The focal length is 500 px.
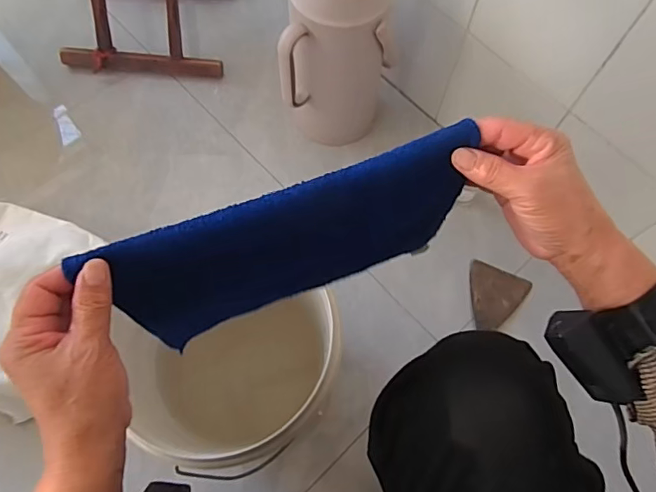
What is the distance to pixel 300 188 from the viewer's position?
0.336 m

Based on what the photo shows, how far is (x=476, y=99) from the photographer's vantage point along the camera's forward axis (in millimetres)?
856

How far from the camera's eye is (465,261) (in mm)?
868

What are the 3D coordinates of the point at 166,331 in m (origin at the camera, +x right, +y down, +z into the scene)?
(-0.133, 0.071, 0.421)

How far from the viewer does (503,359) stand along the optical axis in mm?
392

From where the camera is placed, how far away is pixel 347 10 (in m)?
0.677

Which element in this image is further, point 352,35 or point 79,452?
point 352,35

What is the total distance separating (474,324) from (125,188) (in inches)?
25.96

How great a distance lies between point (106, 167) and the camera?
0.930m

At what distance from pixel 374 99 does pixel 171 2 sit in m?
0.418

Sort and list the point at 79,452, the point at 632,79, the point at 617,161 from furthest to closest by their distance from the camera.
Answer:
the point at 617,161
the point at 632,79
the point at 79,452

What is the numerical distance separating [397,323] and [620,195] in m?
0.397

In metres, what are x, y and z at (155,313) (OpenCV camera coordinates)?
(-0.134, 0.052, 0.395)

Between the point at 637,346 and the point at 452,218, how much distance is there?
54.7 cm

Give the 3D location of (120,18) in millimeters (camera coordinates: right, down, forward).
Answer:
(-442, -488, 1073)

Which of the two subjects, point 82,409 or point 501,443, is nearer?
point 82,409

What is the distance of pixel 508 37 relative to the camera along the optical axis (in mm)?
718

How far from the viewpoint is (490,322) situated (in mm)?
837

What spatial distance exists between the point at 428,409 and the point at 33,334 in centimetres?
28.1

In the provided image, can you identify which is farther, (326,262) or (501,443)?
(326,262)

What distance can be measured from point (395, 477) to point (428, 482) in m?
0.045

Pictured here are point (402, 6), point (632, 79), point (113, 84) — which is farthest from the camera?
point (113, 84)

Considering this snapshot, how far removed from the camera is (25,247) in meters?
0.767
